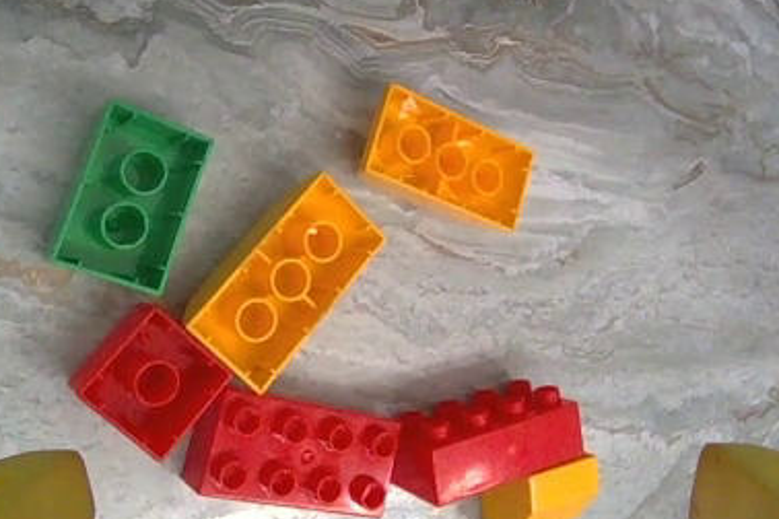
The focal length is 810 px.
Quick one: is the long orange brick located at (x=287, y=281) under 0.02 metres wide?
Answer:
No
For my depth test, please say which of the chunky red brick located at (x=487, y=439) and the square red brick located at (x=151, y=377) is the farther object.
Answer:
The chunky red brick
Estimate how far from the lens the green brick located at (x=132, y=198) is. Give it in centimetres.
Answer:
Approx. 23.3 centimetres
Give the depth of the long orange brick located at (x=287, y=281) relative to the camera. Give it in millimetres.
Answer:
Approx. 252 millimetres
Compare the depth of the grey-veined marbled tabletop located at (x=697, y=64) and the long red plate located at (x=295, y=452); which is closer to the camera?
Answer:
The long red plate
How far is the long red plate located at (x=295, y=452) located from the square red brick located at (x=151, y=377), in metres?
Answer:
Approx. 0.052 metres
